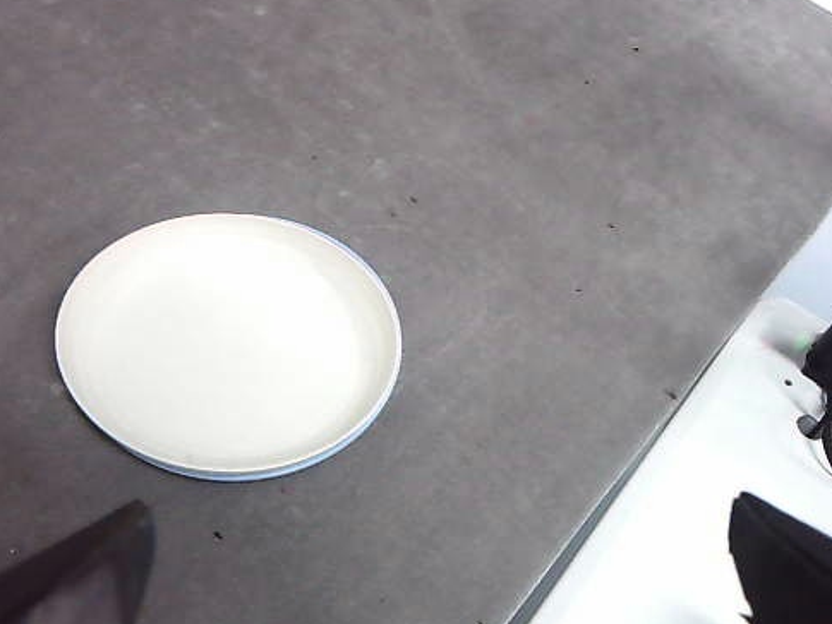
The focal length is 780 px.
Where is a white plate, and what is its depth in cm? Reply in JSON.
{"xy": [229, 343], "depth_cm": 50.4}
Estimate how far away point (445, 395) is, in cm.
52.1
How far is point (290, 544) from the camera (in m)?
0.445
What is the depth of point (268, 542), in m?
0.443
